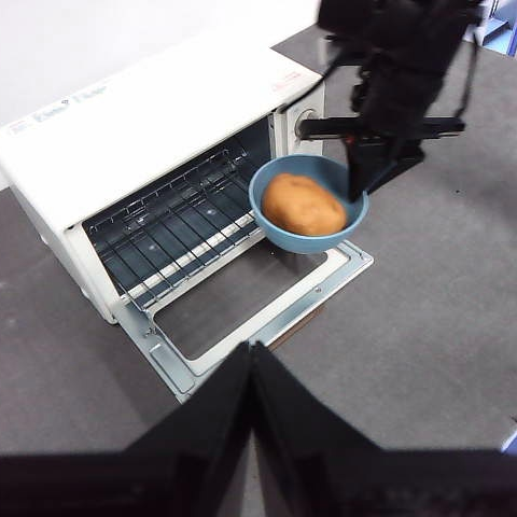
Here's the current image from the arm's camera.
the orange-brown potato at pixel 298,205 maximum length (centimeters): 9.5
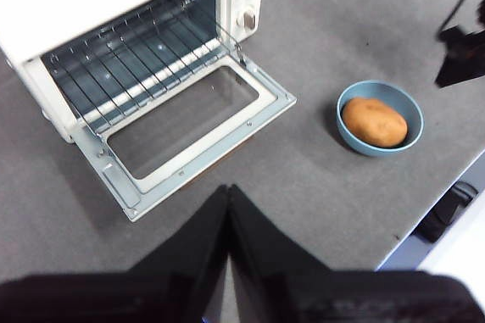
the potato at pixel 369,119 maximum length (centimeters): 9.2
